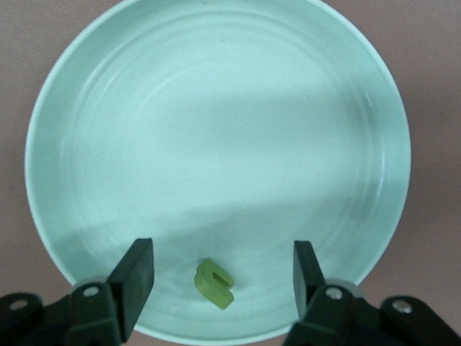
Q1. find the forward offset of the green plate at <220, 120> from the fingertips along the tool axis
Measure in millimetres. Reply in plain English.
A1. Ignoring sideways offset, the green plate at <220, 120> is ahead of the fingertips along the gripper's axis by 46 mm.

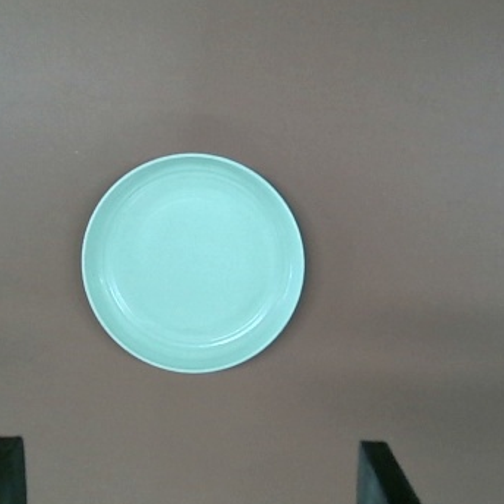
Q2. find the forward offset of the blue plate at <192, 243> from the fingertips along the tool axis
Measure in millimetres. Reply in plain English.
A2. Ignoring sideways offset, the blue plate at <192, 243> is ahead of the fingertips along the gripper's axis by 365 mm.

